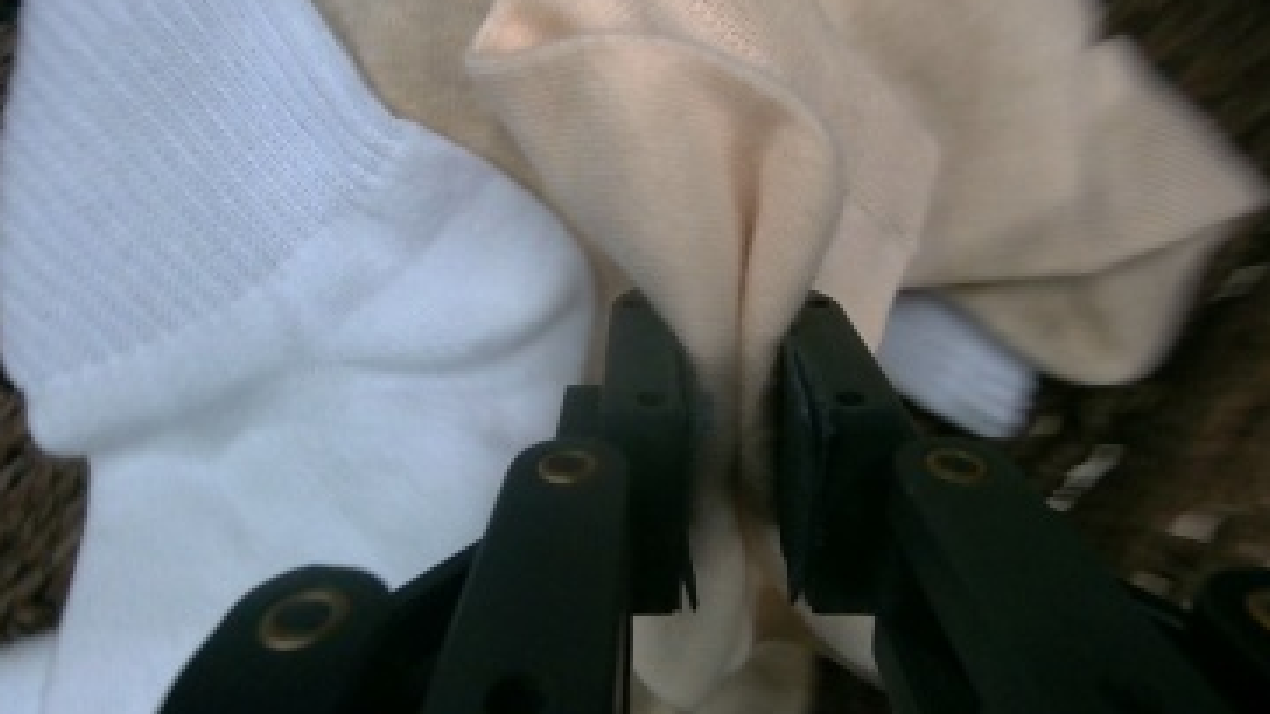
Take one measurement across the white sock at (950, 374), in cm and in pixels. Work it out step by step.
Physical size ≈ 1.8 cm
Endpoints: (927, 408), (982, 331)
Apparent size = √((982 - 927)² + (408 - 331)²) = 95 px
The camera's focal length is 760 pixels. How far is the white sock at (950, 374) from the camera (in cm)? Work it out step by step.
Distance = focal length × physical size / apparent size = 760 × 1.8 / 95 = 14.4 cm
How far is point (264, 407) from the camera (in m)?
0.125
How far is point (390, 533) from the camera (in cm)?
12.6
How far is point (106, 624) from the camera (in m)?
0.120
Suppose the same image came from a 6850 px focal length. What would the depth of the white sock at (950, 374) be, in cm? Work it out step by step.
Distance = focal length × physical size / apparent size = 6850 × 1.8 / 95 = 129.8 cm
